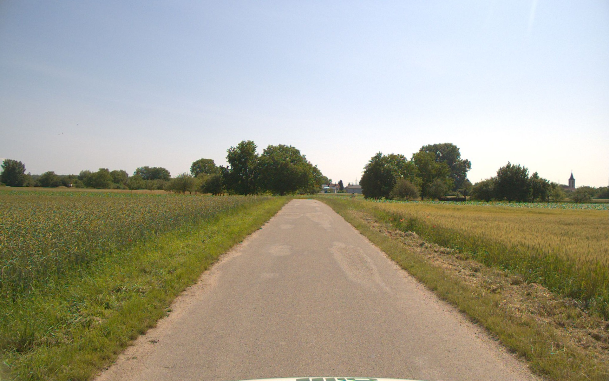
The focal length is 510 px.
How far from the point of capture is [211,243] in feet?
42.6

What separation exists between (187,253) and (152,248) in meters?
0.76

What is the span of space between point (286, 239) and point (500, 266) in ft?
24.3

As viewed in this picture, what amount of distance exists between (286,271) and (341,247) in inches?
163

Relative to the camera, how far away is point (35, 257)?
675 centimetres

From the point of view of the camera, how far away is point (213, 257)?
10.9 metres

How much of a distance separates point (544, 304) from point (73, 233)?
761cm

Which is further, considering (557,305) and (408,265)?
(408,265)

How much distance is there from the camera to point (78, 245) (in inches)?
316

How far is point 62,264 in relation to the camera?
7.47 meters

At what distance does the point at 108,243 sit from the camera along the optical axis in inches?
354

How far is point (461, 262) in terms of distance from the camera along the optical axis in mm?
10456

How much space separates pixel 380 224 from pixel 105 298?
15934mm

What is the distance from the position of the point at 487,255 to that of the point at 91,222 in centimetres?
841

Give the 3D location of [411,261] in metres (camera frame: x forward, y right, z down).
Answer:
(10.43, 2.07, 1.44)

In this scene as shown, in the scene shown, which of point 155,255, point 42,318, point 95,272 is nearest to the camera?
point 42,318

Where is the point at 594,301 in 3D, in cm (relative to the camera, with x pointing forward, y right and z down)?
(661, 368, 140)

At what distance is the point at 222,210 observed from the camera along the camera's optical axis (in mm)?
22434

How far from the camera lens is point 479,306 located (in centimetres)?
643

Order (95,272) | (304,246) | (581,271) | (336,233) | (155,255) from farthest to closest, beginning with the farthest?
1. (336,233)
2. (304,246)
3. (155,255)
4. (95,272)
5. (581,271)

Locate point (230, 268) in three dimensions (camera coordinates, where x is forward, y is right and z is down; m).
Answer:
(9.91, -1.53, 1.50)

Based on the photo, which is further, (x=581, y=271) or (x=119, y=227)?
(x=119, y=227)
